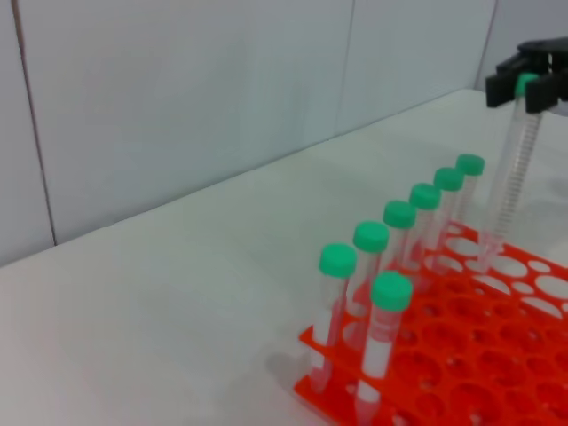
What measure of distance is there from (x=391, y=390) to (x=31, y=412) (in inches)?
8.78

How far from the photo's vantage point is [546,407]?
32.0 cm

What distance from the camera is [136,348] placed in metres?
0.393

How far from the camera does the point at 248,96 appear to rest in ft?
1.943

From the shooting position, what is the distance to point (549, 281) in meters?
0.487

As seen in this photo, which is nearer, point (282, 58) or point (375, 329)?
point (375, 329)

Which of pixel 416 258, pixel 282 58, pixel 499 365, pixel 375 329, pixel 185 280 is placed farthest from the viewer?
pixel 282 58

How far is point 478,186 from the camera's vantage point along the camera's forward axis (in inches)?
25.38

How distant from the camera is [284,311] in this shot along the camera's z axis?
17.19 inches

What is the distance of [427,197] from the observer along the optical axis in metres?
0.371

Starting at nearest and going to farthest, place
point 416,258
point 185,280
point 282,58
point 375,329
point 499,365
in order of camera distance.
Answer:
point 375,329 < point 499,365 < point 416,258 < point 185,280 < point 282,58

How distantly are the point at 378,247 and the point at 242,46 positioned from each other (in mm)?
316

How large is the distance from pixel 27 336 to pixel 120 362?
0.245 ft

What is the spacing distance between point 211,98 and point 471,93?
55.6cm

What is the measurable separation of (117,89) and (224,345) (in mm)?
245

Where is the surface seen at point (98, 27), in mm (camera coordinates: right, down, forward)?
(-146, -153, 443)

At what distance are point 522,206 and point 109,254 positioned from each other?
44.5cm

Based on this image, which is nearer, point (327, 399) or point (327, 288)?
point (327, 288)

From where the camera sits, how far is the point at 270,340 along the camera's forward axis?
0.409 meters

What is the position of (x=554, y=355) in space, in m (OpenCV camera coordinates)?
(0.174, 0.088, 0.343)

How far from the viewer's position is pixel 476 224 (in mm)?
573

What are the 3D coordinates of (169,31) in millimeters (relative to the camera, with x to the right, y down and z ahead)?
(-97, -166, 491)

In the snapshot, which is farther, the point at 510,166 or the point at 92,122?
the point at 92,122
